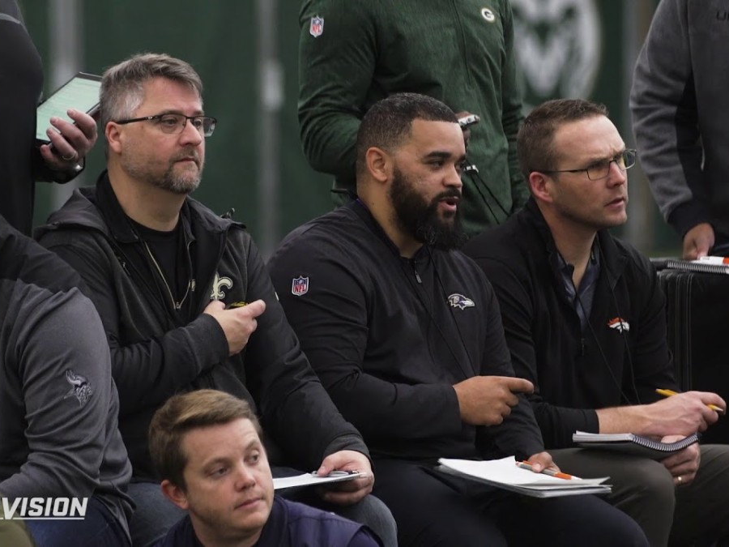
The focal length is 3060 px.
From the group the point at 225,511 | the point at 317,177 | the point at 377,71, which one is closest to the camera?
the point at 225,511

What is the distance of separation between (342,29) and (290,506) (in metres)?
3.30

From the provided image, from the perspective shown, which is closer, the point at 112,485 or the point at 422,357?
the point at 112,485

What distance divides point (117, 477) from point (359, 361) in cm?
169

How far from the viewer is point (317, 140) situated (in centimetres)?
1031

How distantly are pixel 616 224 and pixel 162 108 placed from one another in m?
2.23

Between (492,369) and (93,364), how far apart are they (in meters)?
2.56

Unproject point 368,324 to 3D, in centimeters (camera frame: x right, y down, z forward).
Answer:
(1, 15, 916)

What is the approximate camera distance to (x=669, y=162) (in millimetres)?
11847

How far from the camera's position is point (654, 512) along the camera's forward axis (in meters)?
9.31

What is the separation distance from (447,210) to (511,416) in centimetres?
67

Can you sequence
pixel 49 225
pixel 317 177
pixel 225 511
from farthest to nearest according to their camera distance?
pixel 317 177, pixel 49 225, pixel 225 511

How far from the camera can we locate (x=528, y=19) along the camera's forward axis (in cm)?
2350

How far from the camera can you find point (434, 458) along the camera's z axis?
9.00 meters

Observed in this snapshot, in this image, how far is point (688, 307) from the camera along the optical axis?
36.6ft

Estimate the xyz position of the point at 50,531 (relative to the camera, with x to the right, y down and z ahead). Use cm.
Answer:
(-72, 59, 697)

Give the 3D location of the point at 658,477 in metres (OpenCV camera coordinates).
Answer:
(0.90, 0.62, 9.31)

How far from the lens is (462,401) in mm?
8993

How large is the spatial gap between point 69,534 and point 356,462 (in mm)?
1288

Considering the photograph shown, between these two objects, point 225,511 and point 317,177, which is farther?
point 317,177

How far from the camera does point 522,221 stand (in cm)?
1020

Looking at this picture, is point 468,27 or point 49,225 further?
point 468,27

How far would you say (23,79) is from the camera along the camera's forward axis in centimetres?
848
